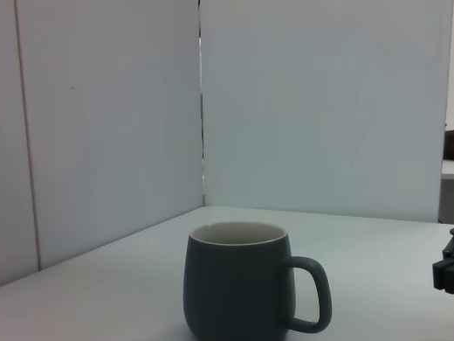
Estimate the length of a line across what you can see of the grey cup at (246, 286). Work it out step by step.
Real span ≈ 11.0 cm
Endpoints: (183, 286), (329, 286)
Span in pixels = 329 − 183 = 146 px
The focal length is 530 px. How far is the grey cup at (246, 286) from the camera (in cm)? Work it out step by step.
Depth = focal length × real span ÷ span in pixels = 530 × 11.0 ÷ 146 = 39.9 cm
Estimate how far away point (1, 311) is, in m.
0.49
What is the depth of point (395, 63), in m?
0.77
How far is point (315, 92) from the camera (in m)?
0.83
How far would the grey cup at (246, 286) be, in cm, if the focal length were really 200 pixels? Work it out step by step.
Depth = focal length × real span ÷ span in pixels = 200 × 11.0 ÷ 146 = 15.1 cm
